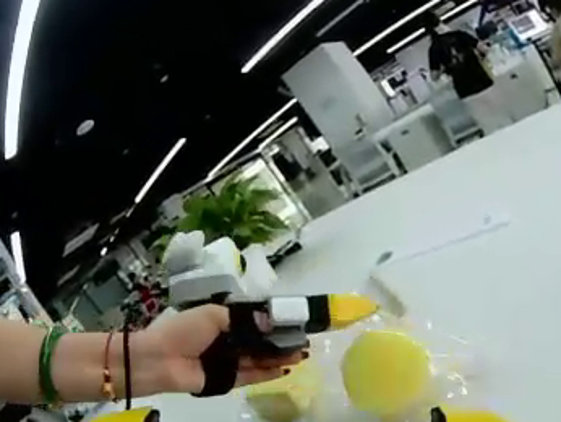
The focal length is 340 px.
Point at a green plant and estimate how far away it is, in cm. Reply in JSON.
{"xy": [235, 211], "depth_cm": 91.2}
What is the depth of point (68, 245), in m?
4.925
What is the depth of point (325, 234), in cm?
110.5
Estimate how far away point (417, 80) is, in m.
4.941
